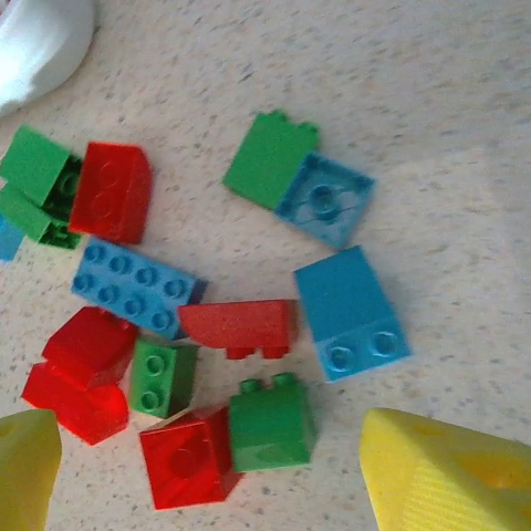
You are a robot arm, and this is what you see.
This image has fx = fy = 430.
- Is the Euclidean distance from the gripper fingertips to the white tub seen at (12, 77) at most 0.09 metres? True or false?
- False.
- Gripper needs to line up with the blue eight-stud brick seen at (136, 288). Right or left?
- Left.
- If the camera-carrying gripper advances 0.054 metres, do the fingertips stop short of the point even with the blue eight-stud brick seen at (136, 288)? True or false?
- True.
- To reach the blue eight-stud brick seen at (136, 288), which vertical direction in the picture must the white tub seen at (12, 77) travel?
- Down.
